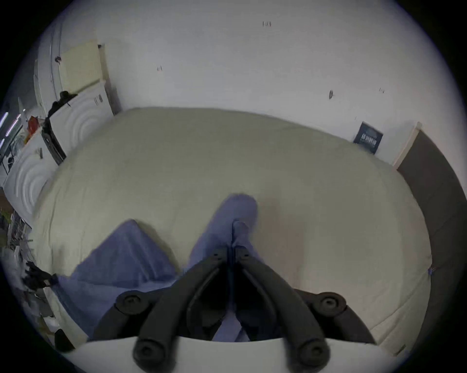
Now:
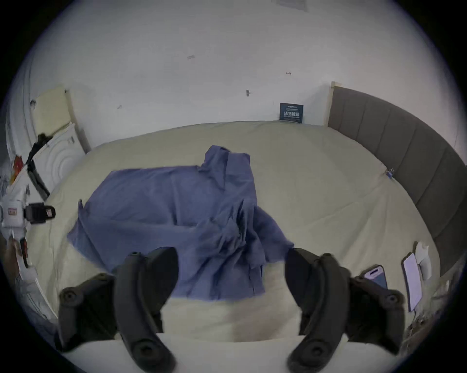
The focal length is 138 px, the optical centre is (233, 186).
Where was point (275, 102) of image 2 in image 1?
[358, 118]
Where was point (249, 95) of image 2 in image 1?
[331, 98]
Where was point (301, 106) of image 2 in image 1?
[381, 135]
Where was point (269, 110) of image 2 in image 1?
[348, 126]
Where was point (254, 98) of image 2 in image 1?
[336, 105]
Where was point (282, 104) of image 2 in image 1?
[363, 124]
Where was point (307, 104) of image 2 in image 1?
[387, 135]
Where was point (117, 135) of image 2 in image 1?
[154, 101]
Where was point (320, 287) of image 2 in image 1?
on the gripper
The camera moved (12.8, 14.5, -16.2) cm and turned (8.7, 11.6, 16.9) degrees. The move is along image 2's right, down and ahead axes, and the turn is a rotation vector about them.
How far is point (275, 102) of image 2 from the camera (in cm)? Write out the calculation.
Same point in image 1: (358, 118)
Lens distortion: too large to triangulate
Depth ≈ 77.6 cm
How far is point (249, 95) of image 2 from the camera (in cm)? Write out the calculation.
Same point in image 1: (331, 98)
Lens distortion: too large to triangulate
Depth ≈ 75.3 cm
